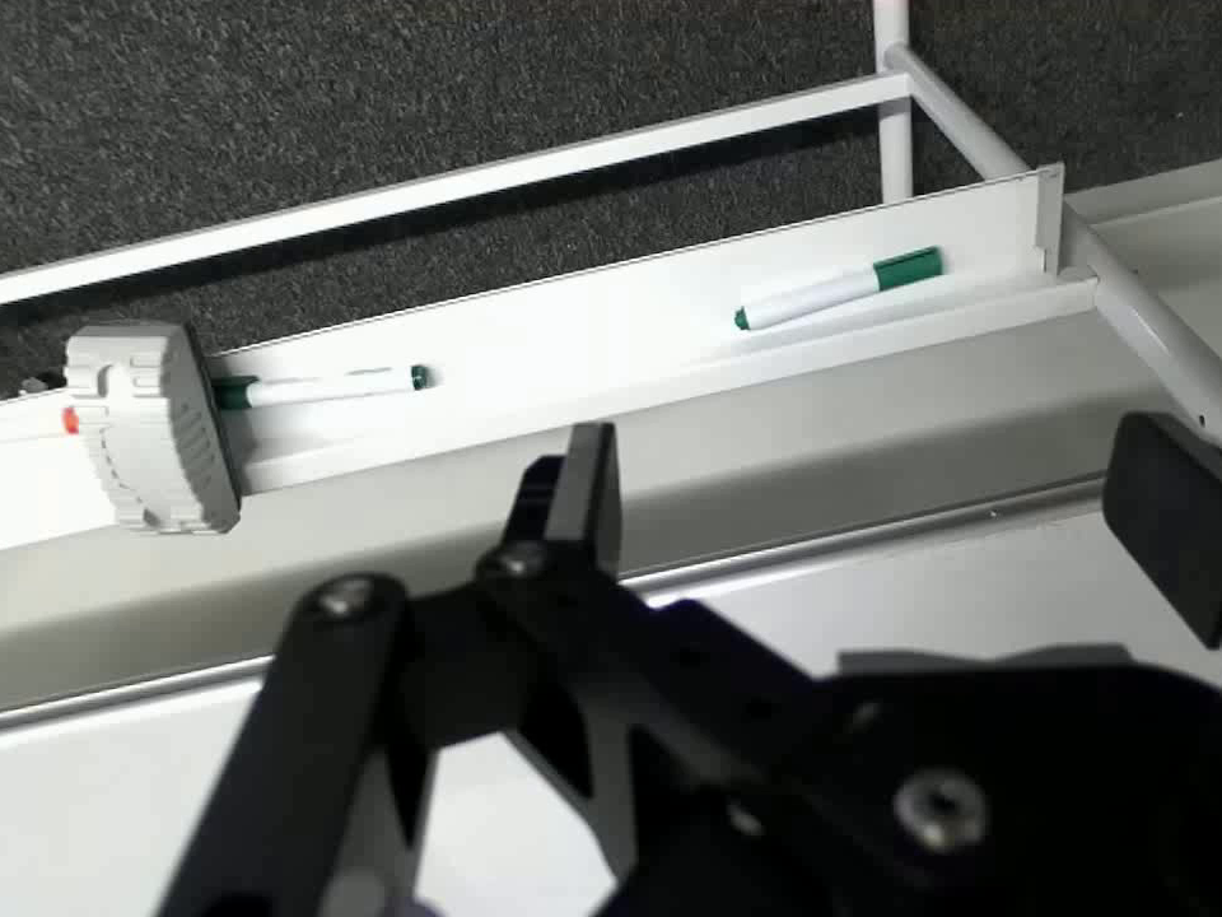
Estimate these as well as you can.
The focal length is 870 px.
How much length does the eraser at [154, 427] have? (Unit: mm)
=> Around 148mm long.
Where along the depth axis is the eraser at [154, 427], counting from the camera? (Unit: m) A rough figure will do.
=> I'd say 0.57m.
